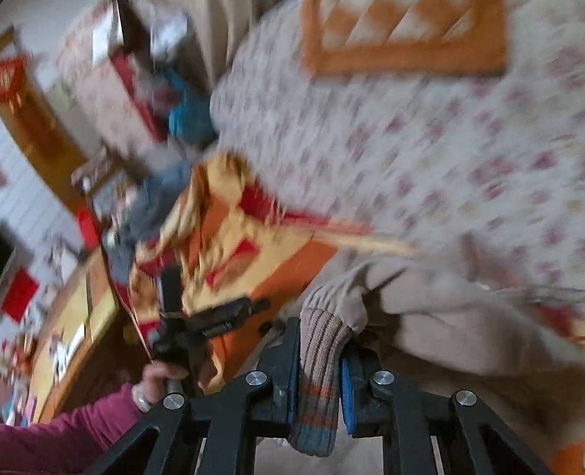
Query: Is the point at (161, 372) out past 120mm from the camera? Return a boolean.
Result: True
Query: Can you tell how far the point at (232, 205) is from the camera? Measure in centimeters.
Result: 70.2cm.
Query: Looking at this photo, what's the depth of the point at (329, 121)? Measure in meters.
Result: 0.524m.
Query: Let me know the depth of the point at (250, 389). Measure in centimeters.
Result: 6.9cm.
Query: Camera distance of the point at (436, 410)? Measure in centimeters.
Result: 5.6cm.
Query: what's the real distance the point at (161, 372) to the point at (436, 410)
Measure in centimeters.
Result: 30.8cm.
